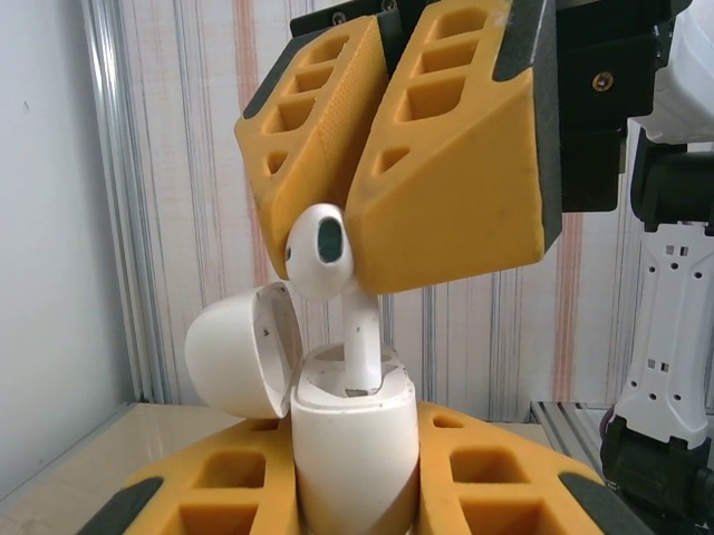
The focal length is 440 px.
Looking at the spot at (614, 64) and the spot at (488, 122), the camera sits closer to the spot at (488, 122).
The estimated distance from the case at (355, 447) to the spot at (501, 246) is 4.2 cm.
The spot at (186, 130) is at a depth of 77.1 cm.
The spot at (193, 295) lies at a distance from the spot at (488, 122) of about 83.3 cm.
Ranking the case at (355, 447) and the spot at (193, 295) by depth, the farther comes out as the spot at (193, 295).
